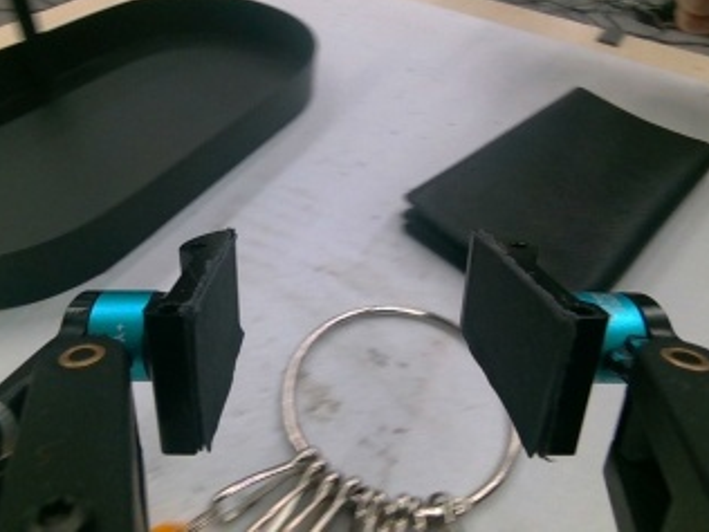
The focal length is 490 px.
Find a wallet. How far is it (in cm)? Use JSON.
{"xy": [573, 187], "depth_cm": 25.5}
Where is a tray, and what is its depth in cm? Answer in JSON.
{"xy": [23, 162], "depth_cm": 26.4}
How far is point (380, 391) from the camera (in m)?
0.187
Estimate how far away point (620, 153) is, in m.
0.279
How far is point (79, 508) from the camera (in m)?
0.046
